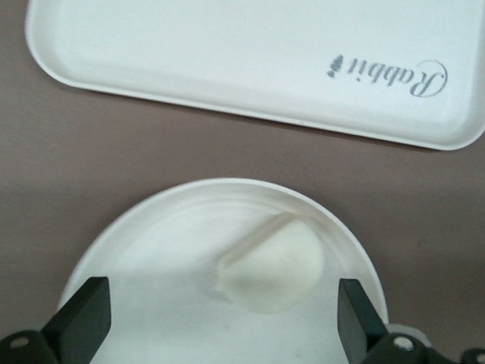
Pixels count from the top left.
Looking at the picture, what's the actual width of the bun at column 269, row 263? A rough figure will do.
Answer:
Around 67 mm.
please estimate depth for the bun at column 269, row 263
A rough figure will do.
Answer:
Around 237 mm.
